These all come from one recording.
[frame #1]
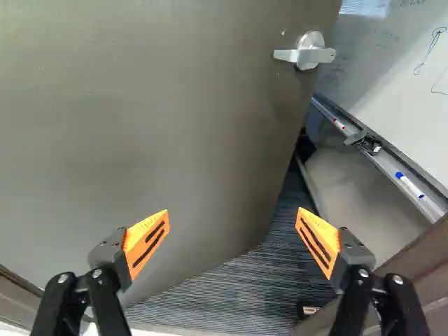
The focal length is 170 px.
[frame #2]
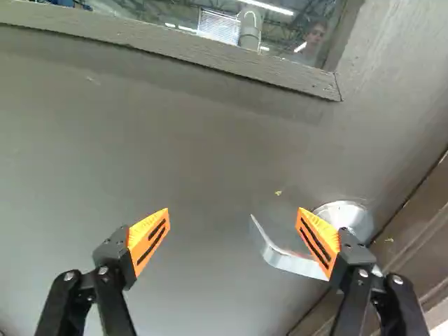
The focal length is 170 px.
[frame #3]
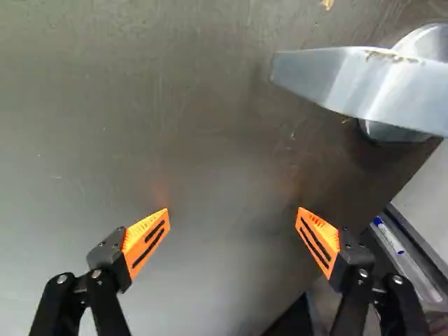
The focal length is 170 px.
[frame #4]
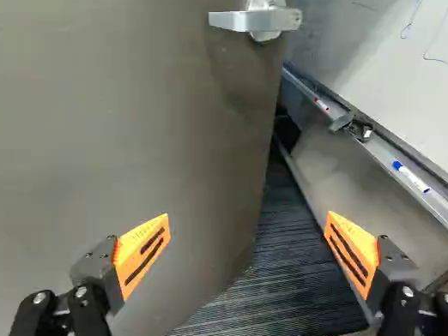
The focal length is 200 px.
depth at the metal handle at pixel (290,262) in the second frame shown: 16.5 centimeters
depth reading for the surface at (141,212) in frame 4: 42.9 centimeters
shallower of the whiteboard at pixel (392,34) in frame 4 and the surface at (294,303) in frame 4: the whiteboard at pixel (392,34) in frame 4
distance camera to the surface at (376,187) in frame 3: 23.1 centimeters
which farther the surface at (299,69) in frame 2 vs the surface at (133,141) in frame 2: the surface at (133,141) in frame 2
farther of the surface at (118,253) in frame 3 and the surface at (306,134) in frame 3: the surface at (306,134) in frame 3
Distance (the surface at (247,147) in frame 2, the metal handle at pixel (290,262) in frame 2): 12.6 centimeters
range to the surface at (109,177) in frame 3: 19.5 centimeters
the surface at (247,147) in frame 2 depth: 18.5 centimeters
